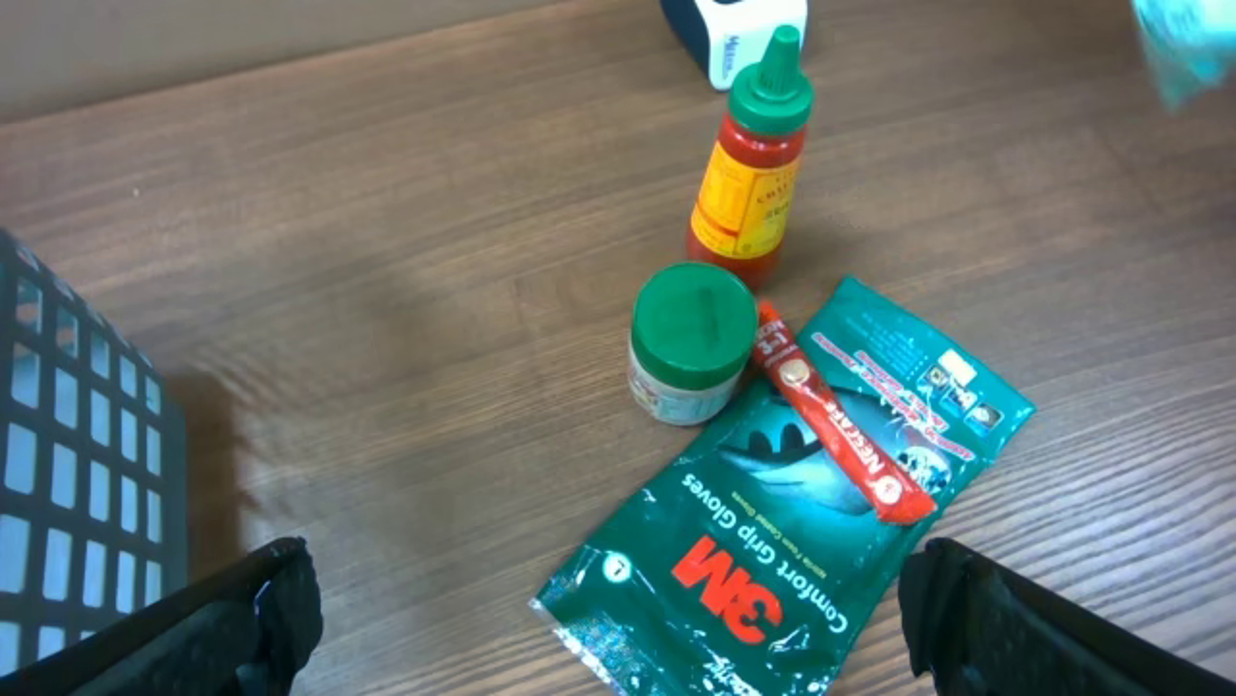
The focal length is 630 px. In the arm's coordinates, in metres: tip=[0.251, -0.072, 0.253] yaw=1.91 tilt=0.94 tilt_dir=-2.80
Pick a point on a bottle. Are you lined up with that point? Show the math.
Bottle: pixel (736, 232)
Where the gripper would land if lowered straight down: (620, 644)
Error right in the image ≈ 0.067 m
Error up in the image ≈ 0.217 m
Image right, in the arm's axes = (cos(yaw), sin(yaw)) = (cos(1.91), sin(1.91)) = (-0.333, 0.943)
Image up, in the arm's axes = (-sin(yaw), cos(yaw)) = (-0.943, -0.333)
Move = error right × image right + error up × image up = 0.067 × (-0.333, 0.943) + 0.217 × (-0.943, -0.333) = (-0.227, -0.009) m
Goal = tip + move = (0.251, -0.072) + (-0.227, -0.009) = (0.024, -0.081) m
Distance to move = √((-0.227)² + (-0.009)²) = 0.227 m
Lined up (within 0.02 m)? 0.227 ≥ 0.02, so no
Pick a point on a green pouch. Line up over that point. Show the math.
Green pouch: pixel (715, 596)
Where the gripper would land if lowered straight down: (620, 644)
Error right in the image ≈ 0.049 m
Error up in the image ≈ 0.023 m
Image right, in the arm's axes = (cos(yaw), sin(yaw)) = (cos(1.91), sin(1.91)) = (-0.333, 0.943)
Image up, in the arm's axes = (-sin(yaw), cos(yaw)) = (-0.943, -0.333)
Move = error right × image right + error up × image up = 0.049 × (-0.333, 0.943) + 0.023 × (-0.943, -0.333) = (-0.038, 0.039) m
Goal = tip + move = (0.251, -0.072) + (-0.038, 0.039) = (0.213, -0.033) m
Distance to move = √((-0.038)² + 0.039²) = 0.054 m
Lined up to begin with (within 0.02 m)? 0.054 ≥ 0.02, so no
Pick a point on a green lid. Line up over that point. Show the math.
Green lid: pixel (692, 325)
Where the gripper would land if lowered straight down: (620, 644)
Error right in the image ≈ 0.036 m
Error up in the image ≈ 0.147 m
Image right, in the arm's axes = (cos(yaw), sin(yaw)) = (cos(1.91), sin(1.91)) = (-0.333, 0.943)
Image up, in the arm's axes = (-sin(yaw), cos(yaw)) = (-0.943, -0.333)
Move = error right × image right + error up × image up = 0.036 × (-0.333, 0.943) + 0.147 × (-0.943, -0.333) = (-0.151, -0.015) m
Goal = tip + move = (0.251, -0.072) + (-0.151, -0.015) = (0.100, -0.087) m
Distance to move = √((-0.151)² + (-0.015)²) = 0.152 m
Lined up to begin with (within 0.02 m)? 0.152 ≥ 0.02, so no
